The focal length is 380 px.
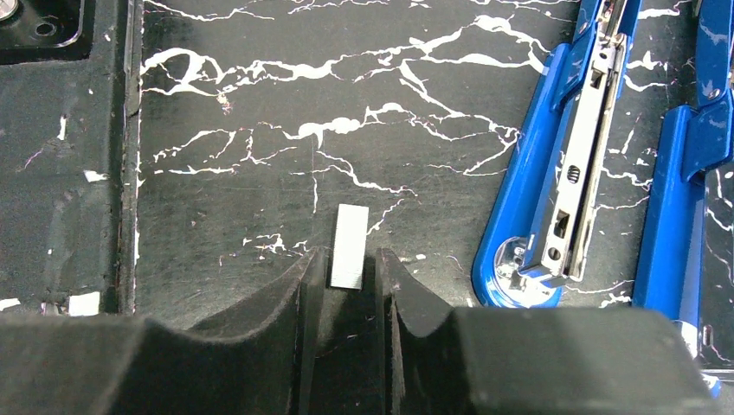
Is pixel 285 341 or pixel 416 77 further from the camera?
pixel 416 77

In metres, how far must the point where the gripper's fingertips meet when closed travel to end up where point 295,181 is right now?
0.04

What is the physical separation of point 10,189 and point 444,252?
18.1 centimetres

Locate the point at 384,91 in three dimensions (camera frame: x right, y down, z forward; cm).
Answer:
(0.8, -6.0, 18.6)

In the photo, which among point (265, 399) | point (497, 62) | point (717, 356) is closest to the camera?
point (265, 399)

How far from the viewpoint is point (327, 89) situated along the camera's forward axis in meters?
0.18

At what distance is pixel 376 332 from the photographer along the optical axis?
0.483 ft

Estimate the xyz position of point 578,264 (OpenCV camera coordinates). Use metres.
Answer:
(0.075, 0.019, 0.133)

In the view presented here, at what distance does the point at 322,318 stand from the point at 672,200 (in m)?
0.17

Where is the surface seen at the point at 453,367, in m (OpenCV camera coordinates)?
(0.010, 0.018, 0.042)

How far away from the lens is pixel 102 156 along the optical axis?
161 millimetres

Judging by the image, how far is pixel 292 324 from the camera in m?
0.10

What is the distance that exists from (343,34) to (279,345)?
0.550ft

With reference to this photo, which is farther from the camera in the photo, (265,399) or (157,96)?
(157,96)

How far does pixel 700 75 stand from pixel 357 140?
19.1 cm

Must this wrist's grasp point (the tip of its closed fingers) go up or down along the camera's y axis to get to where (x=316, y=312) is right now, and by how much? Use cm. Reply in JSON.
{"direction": "down", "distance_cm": 2.0}

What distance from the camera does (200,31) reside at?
185mm

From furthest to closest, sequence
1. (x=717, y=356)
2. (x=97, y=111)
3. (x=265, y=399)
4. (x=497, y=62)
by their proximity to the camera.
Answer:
(x=497, y=62), (x=97, y=111), (x=717, y=356), (x=265, y=399)

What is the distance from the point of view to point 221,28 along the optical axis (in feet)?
0.61

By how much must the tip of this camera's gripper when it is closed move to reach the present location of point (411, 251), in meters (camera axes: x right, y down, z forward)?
(0.027, -0.001, 0.011)

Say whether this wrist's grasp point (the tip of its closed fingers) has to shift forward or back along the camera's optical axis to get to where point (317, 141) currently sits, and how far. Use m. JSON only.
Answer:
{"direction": "forward", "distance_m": 0.023}

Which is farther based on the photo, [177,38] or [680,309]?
[177,38]

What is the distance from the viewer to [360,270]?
0.487 ft

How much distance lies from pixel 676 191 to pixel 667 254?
34 mm

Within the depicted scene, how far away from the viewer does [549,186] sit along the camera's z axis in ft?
0.50

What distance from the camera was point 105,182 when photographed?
0.516ft

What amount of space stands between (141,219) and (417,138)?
125 mm
